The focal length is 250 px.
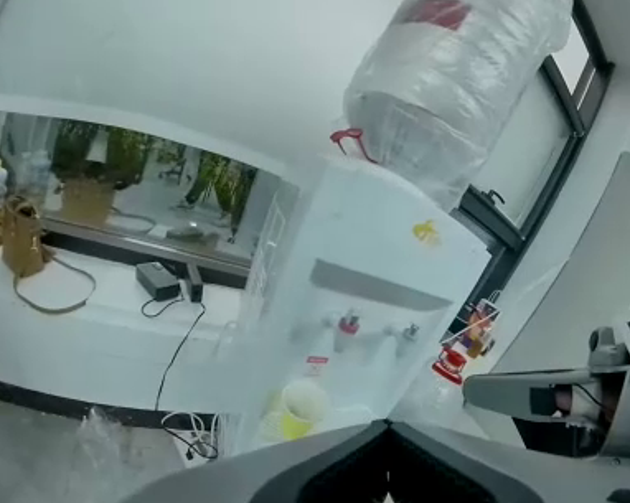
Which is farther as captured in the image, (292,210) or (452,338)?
(452,338)

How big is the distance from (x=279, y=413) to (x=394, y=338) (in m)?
0.225

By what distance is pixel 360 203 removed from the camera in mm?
257

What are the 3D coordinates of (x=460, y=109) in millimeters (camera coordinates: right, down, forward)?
(177, -198, 281)

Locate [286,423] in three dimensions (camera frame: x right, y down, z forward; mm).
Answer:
(-58, 261, 337)

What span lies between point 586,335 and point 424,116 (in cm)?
133.5

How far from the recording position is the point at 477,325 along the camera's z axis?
1076 millimetres

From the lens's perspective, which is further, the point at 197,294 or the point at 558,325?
the point at 558,325

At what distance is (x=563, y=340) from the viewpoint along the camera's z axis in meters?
0.797

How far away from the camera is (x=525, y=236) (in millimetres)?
1163

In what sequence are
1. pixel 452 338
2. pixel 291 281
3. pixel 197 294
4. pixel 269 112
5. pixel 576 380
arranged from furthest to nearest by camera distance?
pixel 452 338 > pixel 269 112 > pixel 197 294 > pixel 291 281 > pixel 576 380

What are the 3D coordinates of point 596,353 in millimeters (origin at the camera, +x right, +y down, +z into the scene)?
(198, 64, 95)

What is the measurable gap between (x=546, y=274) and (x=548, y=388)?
142.1 centimetres

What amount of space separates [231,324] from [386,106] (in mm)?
601

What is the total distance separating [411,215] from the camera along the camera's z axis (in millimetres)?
273

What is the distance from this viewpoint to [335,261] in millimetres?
274

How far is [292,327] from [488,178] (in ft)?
3.952

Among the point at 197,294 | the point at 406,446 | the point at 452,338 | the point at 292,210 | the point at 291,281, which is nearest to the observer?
the point at 406,446

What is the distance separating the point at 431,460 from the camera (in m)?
0.055

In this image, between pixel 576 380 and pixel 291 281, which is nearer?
pixel 576 380

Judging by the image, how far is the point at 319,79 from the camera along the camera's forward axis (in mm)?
775

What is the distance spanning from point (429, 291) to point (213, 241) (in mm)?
899

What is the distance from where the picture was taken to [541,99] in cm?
90.5
